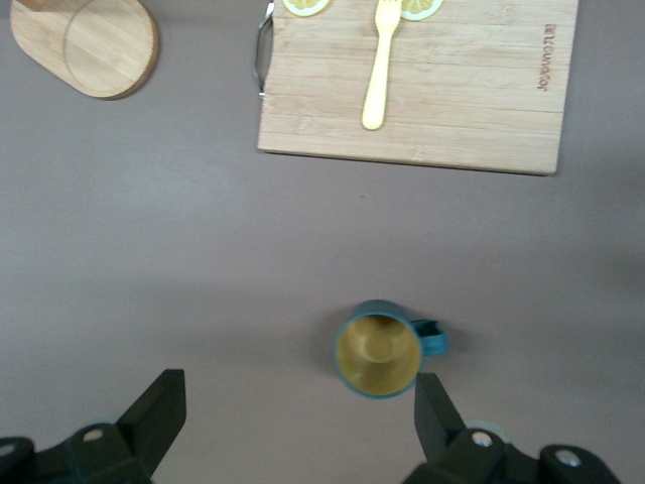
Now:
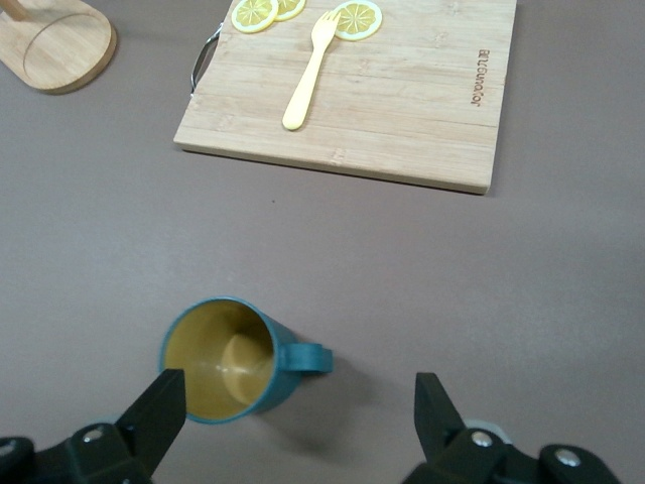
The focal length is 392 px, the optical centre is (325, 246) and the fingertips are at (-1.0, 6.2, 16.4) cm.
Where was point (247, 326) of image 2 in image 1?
[371, 315]
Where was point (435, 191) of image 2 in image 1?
[506, 175]
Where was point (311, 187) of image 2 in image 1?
[394, 179]
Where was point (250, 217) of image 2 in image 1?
[344, 213]
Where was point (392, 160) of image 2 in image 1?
[469, 154]
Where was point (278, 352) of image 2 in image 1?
[419, 345]
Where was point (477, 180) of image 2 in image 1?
[545, 168]
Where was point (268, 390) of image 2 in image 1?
[420, 373]
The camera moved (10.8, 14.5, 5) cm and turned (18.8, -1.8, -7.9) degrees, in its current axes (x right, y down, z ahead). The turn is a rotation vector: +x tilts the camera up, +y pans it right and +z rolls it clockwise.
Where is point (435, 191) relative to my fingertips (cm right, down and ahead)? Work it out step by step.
In image 1: (506, 175)
Lens distortion: small
With the camera's turn undone = (506, 175) rotated by (-18.8, 1.8, 7.9) degrees = (521, 331)
Shift in y = 331 - 191 = 140 px
Pixels from centre = 331 - 246 = 85 px
Depth = (focal length * move down - pixels from centre * move ahead) / shift = (392 * 14.5 - 85 * 5) / 140 = (5684 - 425) / 140 = 5259 / 140 = 37.6 cm
Right of the camera = (x - centre x) * depth / focal length = (435 - 325) * 37.6 / 392 = 10.6 cm
Down from the camera = (y - centre y) * depth / focal length = (191 - 246) * 37.6 / 392 = -5.3 cm
From the fingertips = (right, down, depth) - fingertips = (10.6, -5.3, 37.6) - (-1.0, 6.2, 16.4) = (11.6, -11.5, 21.2) cm
Between the fingers? no
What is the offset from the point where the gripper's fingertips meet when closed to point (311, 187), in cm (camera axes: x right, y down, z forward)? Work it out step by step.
In image 1: (394, 179)
Lens distortion: small
With the camera's turn undone = (394, 179) rotated by (-18.8, 1.8, 7.9) degrees = (407, 320)
Shift in y = 320 - 187 = 133 px
Pixels from centre = 320 - 246 = 74 px
Depth = (focal length * move down - pixels from centre * move ahead) / shift = (392 * 14.5 - 74 * 5) / 133 = (5684 - 370) / 133 = 5314 / 133 = 40.0 cm
Right of the camera = (x - centre x) * depth / focal length = (311 - 325) * 40.0 / 392 = -1.4 cm
Down from the camera = (y - centre y) * depth / focal length = (187 - 246) * 40.0 / 392 = -6.0 cm
From the fingertips = (right, down, depth) - fingertips = (-1.4, -6.0, 40.0) - (-1.0, 6.2, 16.4) = (-0.4, -12.2, 23.6) cm
Between the fingers? no
